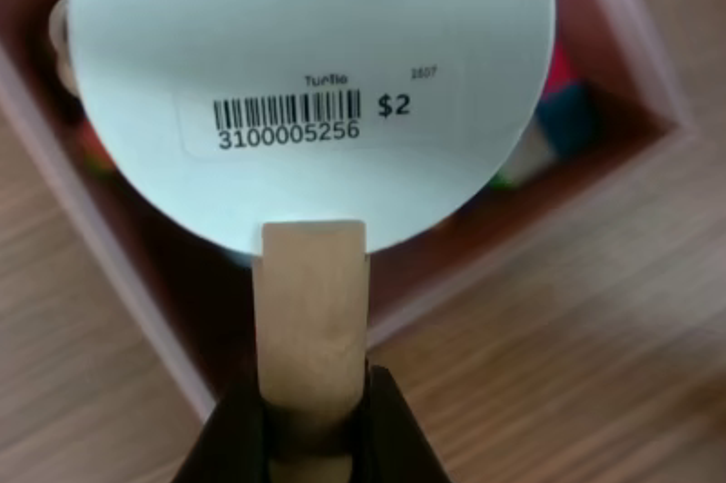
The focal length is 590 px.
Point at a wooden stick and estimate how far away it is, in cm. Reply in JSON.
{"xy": [309, 271], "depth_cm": 7.5}
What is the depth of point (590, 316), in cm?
30.5
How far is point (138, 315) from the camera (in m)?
0.257
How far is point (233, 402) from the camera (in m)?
0.079
